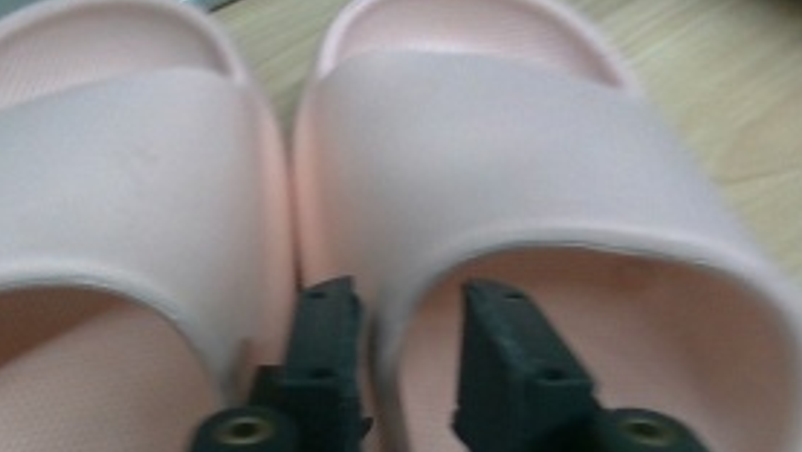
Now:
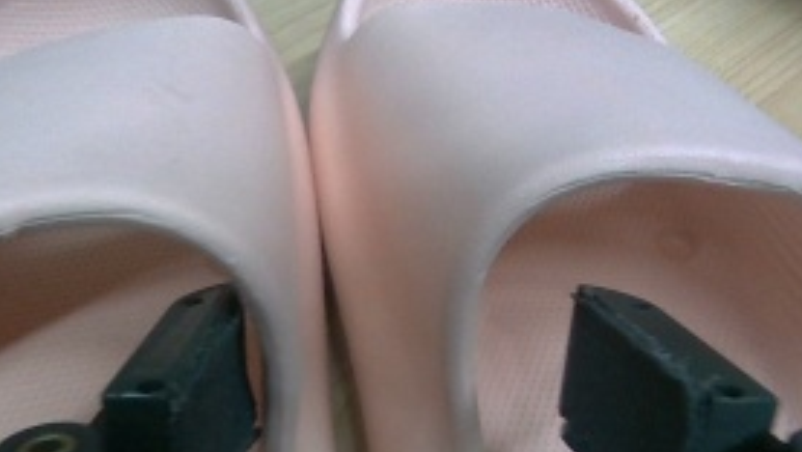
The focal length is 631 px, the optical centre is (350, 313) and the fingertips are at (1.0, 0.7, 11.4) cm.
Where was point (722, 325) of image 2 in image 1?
[669, 354]
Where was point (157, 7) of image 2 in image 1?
[149, 50]
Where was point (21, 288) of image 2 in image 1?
[20, 312]
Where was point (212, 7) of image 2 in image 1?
[199, 49]
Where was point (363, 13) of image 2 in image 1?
[341, 53]
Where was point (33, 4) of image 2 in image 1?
[39, 46]
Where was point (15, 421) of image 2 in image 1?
[14, 429]
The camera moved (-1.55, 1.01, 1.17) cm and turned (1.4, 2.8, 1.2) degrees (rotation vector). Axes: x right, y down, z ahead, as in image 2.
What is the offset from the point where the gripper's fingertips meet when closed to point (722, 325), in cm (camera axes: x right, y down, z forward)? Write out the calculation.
In image 1: (669, 354)
Lens distortion: small
Corrected for the turn = (669, 354) rotated by (-1.4, -2.8, -1.2) degrees = (633, 362)
Parallax in x = 633 - 722 = -89 px
Pixels from centre = 633 - 350 = 283 px
Depth = (focal length × move right - pixels from centre × move ahead) / parallax = (631 × (-1.55) - 283 × 1.17) / (-89) = (-978.05 - 331.11) / (-89) = -1309.16 / (-89) = 14.7 cm
Right of the camera = (x - centre x) × depth / focal length = (722 - 350) × 14.7 / 631 = 8.7 cm
Down from the camera = (y - centre y) × depth / focal length = (325 - 313) × 14.7 / 631 = 0.3 cm
Offset = (right, down, depth) - fingertips = (8.7, 0.3, 14.7) - (1.0, 0.7, 11.4) = (7.7, -0.4, 3.3) cm
If I closed now, would that point be between the fingertips? no
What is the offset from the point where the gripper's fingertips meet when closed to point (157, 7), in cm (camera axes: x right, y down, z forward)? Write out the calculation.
In image 1: (149, 50)
Lens distortion: small
Corrected for the turn = (149, 50) rotated by (-1.4, -2.8, -1.2) degrees = (111, 68)
Parallax in y = 68 - 7 = 61 px
Pixels from centre = 68 - 313 = -245 px
Depth = (focal length × move down - pixels from centre × move ahead) / parallax = (631 × 1.01 - (-245) × 1.17) / 61 = (637.31 - (-286.65)) / 61 = 923.96 / 61 = 15.1 cm
Right of the camera = (x - centre x) × depth / focal length = (157 - 350) × 15.1 / 631 = -4.6 cm
Down from the camera = (y - centre y) × depth / focal length = (7 - 313) × 15.1 / 631 = -7.3 cm
Offset = (right, down, depth) - fingertips = (-4.6, -7.3, 15.1) - (1.0, 0.7, 11.4) = (-5.6, -8.0, 3.7) cm
If I closed now, would that point be between the fingertips? no
